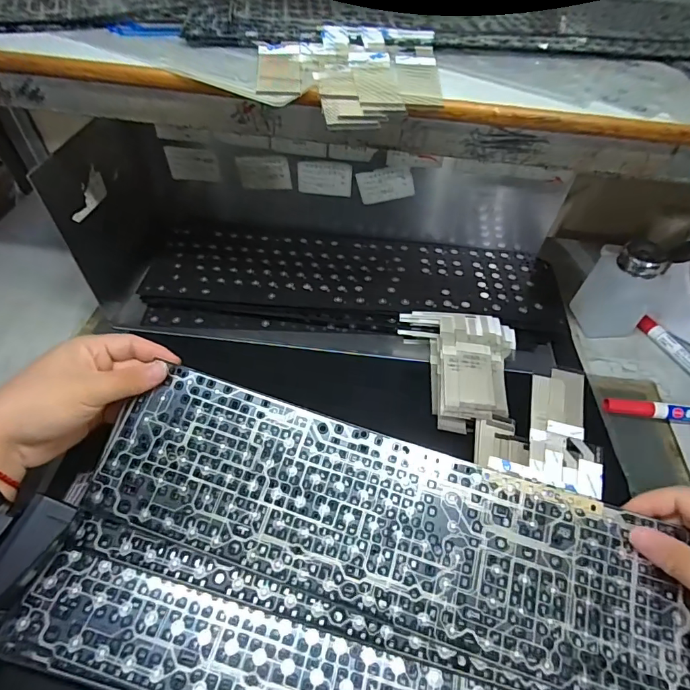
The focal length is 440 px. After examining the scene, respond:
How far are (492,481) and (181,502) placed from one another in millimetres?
233

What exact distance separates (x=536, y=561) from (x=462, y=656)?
8.1 cm

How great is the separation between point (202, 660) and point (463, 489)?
0.21 m

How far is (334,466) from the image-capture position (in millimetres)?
338

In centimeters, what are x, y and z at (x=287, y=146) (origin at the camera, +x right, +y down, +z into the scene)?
(-6.2, -21.5, 47.4)

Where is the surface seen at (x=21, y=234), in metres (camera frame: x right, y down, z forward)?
(-0.409, -0.140, 0.554)

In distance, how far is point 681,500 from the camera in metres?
0.30

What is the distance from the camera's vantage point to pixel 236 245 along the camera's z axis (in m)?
0.53

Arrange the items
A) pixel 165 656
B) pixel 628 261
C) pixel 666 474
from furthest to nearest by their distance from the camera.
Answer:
pixel 628 261
pixel 666 474
pixel 165 656

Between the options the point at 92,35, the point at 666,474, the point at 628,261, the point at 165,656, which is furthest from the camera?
the point at 628,261

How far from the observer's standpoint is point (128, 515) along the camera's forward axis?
32.1cm

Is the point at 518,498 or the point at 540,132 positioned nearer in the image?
the point at 540,132

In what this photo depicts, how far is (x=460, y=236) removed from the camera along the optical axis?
1.801ft

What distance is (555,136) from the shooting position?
275 mm

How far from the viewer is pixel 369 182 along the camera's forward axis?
492 millimetres

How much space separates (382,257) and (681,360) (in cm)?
34.1

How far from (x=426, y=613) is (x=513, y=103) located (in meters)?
0.33

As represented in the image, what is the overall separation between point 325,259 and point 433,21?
24.9 cm

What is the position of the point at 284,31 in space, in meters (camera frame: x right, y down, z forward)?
(-0.043, -0.223, 0.312)

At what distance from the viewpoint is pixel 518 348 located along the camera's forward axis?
452 millimetres

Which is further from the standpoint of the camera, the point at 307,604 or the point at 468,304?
the point at 468,304

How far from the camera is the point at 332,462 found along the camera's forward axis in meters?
0.34

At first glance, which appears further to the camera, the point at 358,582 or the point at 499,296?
the point at 499,296
